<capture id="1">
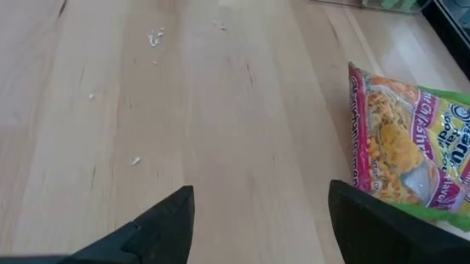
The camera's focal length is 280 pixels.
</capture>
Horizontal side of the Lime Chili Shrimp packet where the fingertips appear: left
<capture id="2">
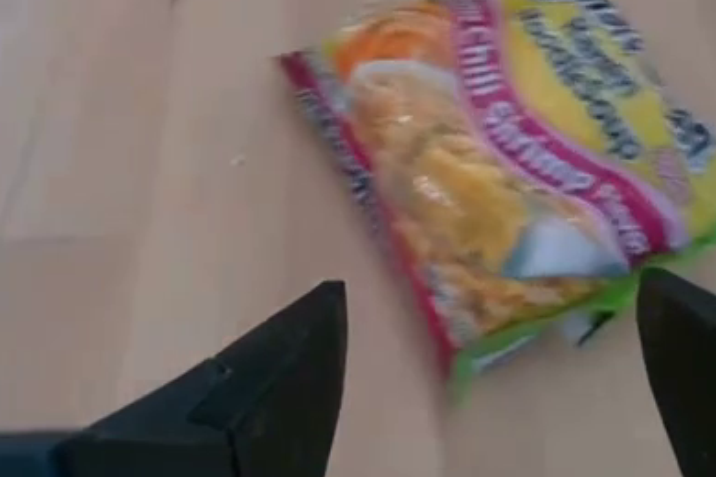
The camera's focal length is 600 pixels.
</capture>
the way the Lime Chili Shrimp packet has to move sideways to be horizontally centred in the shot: left.
